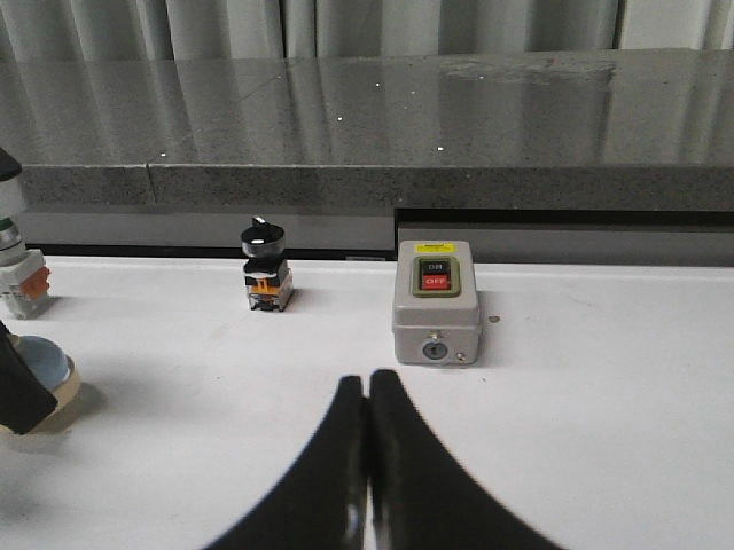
The camera's distance to the spot at (x=33, y=432) comes out to 35.4 cm.
Between the spot at (x=510, y=59) and the spot at (x=371, y=500), the one that lies farther from the camera is the spot at (x=510, y=59).
In camera coordinates, the spot at (x=627, y=321) has a depth of 43.4 cm.
From the camera, the spot at (x=156, y=174) is more distant than the spot at (x=106, y=518) by 21.1 cm.
The spot at (x=552, y=37) sits 104.4 cm from the camera.
